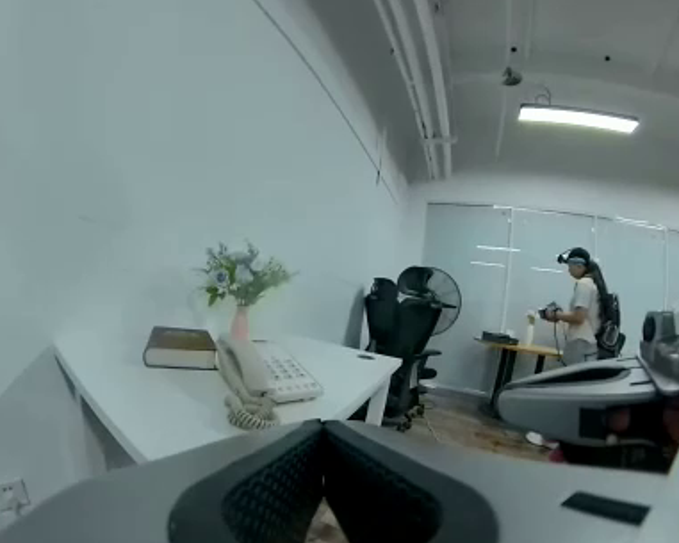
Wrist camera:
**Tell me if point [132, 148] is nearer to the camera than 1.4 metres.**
Yes.

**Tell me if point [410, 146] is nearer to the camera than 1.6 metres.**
No.

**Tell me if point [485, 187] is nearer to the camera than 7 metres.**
Yes.

